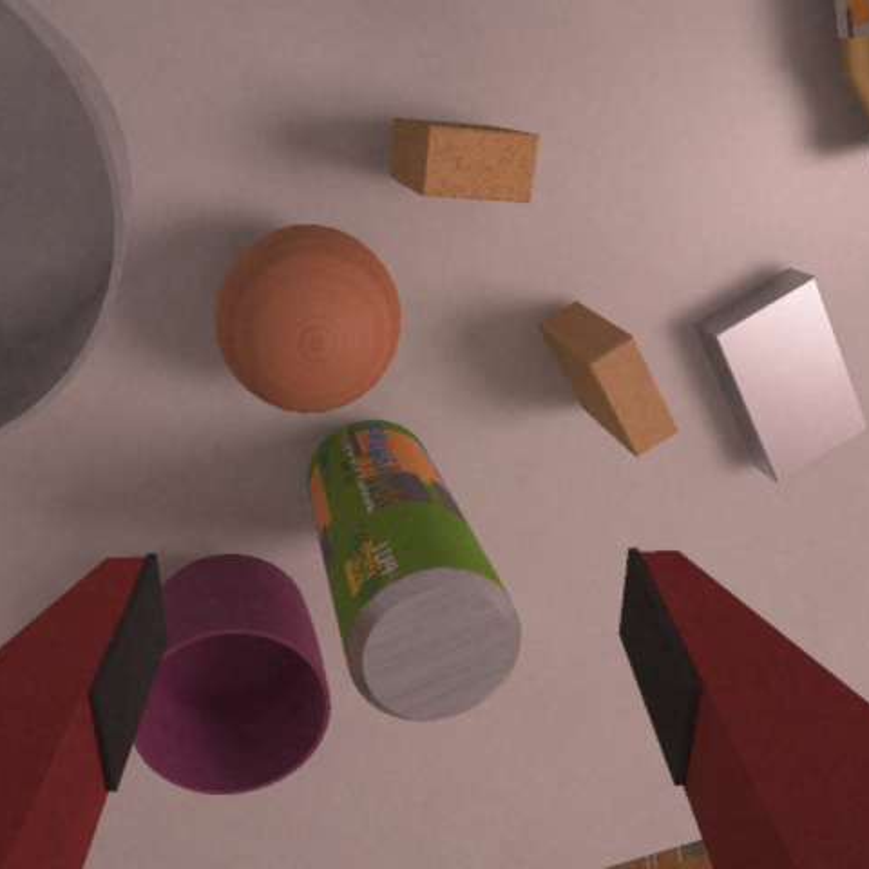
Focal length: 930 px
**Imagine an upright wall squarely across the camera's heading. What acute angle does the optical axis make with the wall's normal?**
65 deg

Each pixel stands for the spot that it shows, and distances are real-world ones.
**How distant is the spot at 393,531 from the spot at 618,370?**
106 mm

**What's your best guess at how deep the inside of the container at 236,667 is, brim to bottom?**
58 mm

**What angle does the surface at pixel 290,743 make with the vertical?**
1 deg

